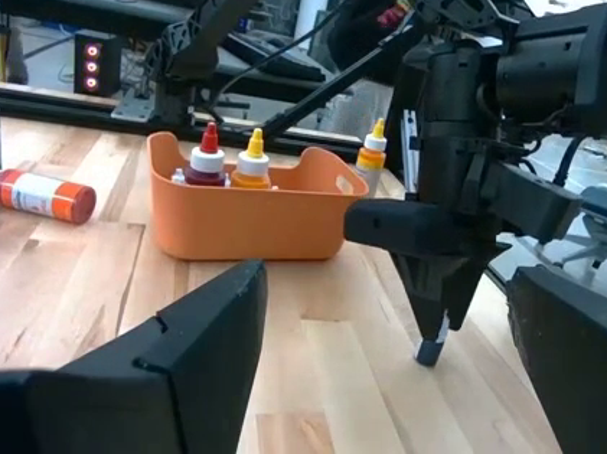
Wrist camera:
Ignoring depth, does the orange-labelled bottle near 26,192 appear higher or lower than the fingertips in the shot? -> higher
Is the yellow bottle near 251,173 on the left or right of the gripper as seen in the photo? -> left
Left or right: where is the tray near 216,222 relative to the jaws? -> left
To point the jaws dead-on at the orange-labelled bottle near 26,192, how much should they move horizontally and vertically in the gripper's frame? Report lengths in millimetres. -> 310mm left, 85mm down
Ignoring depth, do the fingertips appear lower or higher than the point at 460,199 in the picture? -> lower
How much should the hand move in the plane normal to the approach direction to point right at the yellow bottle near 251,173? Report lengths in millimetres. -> 105mm left, 75mm down
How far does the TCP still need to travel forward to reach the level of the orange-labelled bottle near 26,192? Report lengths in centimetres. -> 30.5cm
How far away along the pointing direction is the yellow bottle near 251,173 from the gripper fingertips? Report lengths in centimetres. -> 33.1cm
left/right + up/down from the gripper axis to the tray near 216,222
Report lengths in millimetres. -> 130mm left, 107mm down
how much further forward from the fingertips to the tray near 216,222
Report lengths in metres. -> 0.287m
